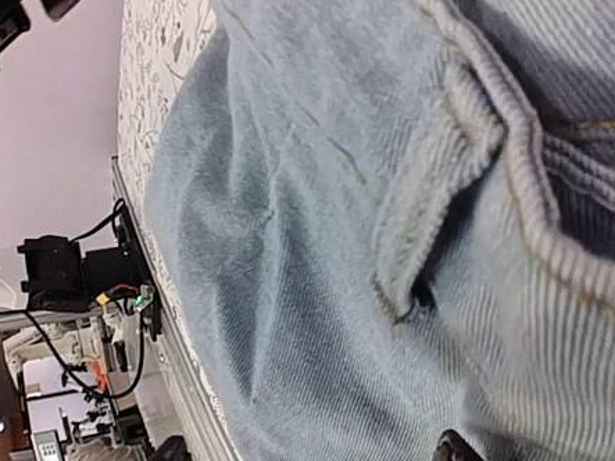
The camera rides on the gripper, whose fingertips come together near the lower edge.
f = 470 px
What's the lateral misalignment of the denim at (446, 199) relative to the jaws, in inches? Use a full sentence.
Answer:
Relative to the jaws, the side-to-side position of the denim at (446, 199) is 0.7 inches to the right.
